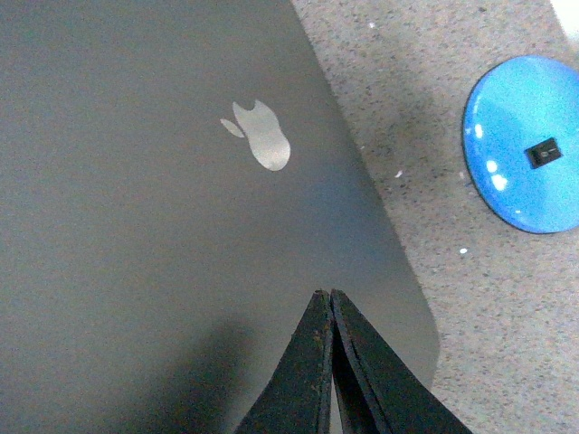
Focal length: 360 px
**How far into the scene is the point at (558, 361), counting from the camera? Measure in cm.**
About 27.4 cm

**Could you estimate how far the point at (475, 44) is from the camera? Measure in cm.**
About 28.3 cm

**What's the depth of the point at (477, 245) in this frame? Measure in cm.**
About 26.3 cm

**What distance separates the point at (212, 64) from the camera? Measure in cm.**
About 21.4 cm

**Can you tell how far the point at (534, 86) is from the camera? Measure in cm.**
About 27.2 cm

**Is the point at (432, 139) farther from the camera than the point at (280, 414)? True or false?**
True

